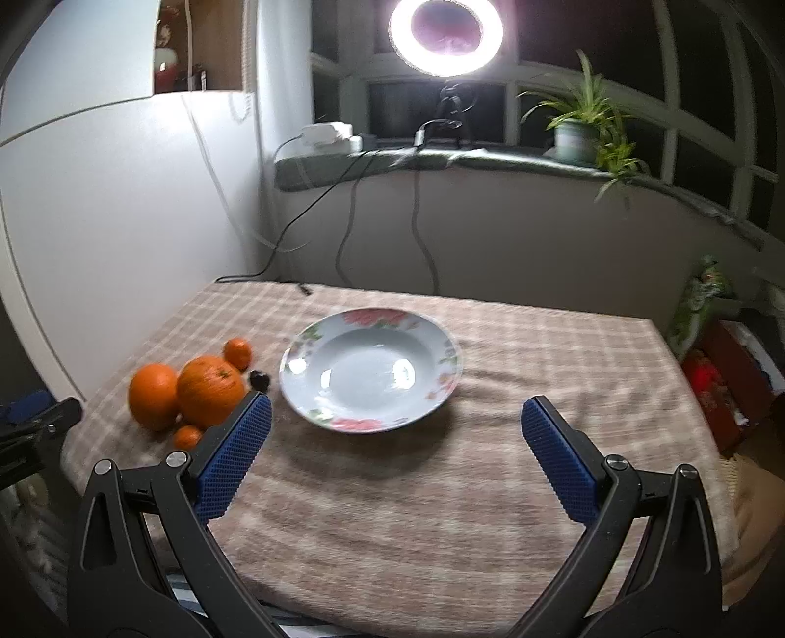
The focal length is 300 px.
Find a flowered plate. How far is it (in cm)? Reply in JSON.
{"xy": [371, 368], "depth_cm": 33.2}
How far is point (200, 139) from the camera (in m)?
0.435
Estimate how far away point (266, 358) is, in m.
0.357
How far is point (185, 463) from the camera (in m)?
0.060
